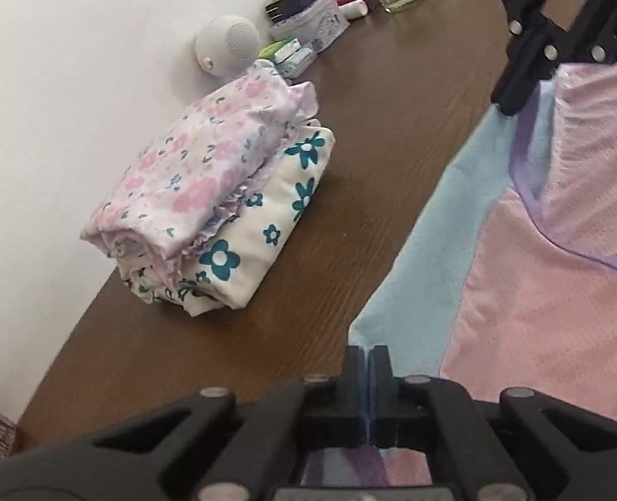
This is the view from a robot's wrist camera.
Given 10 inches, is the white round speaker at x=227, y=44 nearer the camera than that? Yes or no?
no

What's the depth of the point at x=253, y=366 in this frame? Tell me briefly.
The point at x=253, y=366 is at a depth of 27.9 centimeters.

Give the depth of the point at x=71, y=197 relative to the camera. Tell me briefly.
Along the camera's viewing axis, the point at x=71, y=197 is 47.1 centimeters out.

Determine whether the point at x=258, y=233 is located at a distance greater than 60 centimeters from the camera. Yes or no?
no

